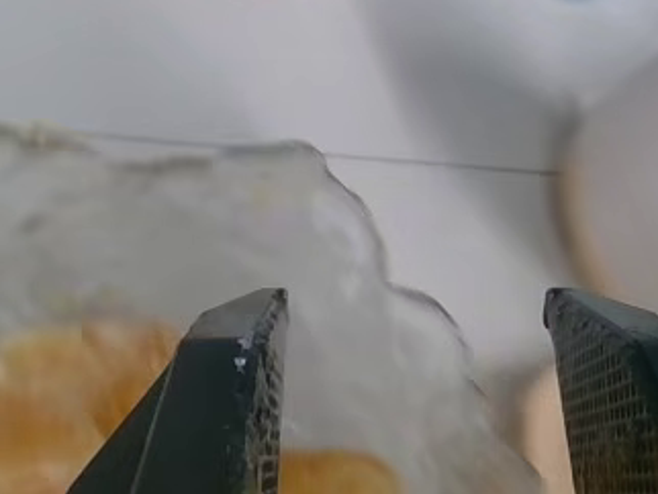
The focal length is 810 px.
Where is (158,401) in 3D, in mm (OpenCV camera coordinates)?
(-16, 14, 74)

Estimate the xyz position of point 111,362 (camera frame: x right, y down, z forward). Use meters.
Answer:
(-0.049, 0.026, 0.182)

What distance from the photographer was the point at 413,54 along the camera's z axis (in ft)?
1.285

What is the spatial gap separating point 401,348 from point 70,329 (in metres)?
0.075

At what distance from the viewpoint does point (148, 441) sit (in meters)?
0.069

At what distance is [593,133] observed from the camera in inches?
13.75

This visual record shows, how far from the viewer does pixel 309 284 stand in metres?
0.190

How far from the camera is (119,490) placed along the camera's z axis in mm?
67

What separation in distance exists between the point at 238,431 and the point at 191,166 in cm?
11.8

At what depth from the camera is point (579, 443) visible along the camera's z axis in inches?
3.81

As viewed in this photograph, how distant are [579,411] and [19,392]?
4.78 inches

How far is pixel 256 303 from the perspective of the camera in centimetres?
10.1

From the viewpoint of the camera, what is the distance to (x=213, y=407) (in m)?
0.072

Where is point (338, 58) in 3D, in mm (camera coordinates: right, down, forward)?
(4, -85, 358)

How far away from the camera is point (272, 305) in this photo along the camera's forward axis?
100mm

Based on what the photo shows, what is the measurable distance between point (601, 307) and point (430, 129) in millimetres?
278
